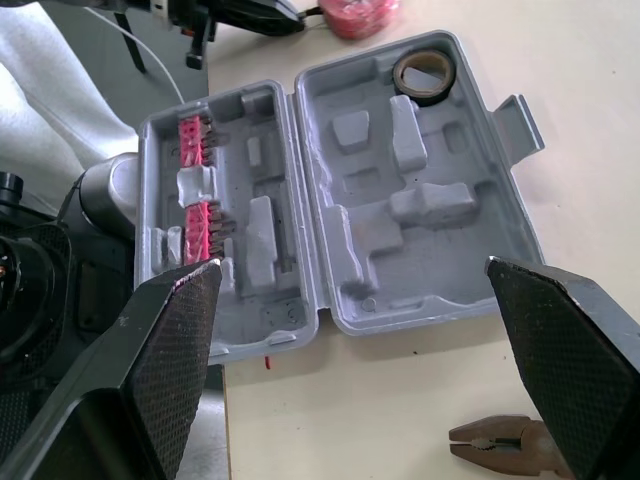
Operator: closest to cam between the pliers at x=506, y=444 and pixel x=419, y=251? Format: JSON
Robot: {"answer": "pliers at x=506, y=444"}
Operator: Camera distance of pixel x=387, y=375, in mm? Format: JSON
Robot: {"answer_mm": 223}
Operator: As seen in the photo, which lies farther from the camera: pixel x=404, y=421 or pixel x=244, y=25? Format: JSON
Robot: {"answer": "pixel x=244, y=25"}
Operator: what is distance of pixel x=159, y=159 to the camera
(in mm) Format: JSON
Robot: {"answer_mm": 311}
